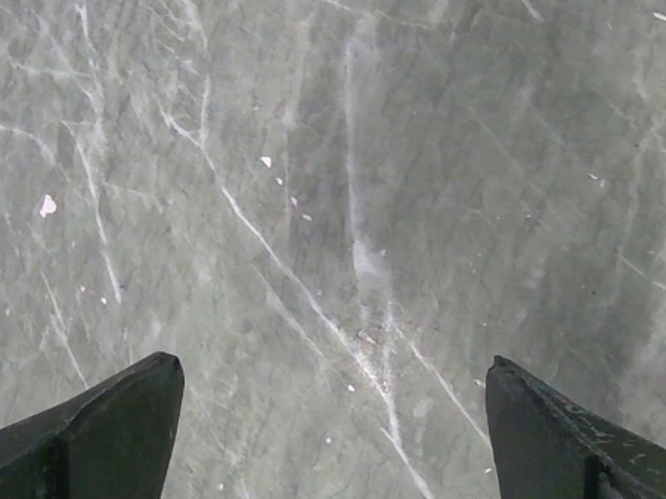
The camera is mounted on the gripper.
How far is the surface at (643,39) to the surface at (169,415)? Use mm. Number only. 171
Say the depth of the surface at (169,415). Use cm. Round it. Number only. 14
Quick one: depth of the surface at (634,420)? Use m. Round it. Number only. 0.19
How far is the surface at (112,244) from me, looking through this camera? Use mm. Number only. 303
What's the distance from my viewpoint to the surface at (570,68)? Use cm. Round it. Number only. 20
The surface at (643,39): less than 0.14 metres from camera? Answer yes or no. No
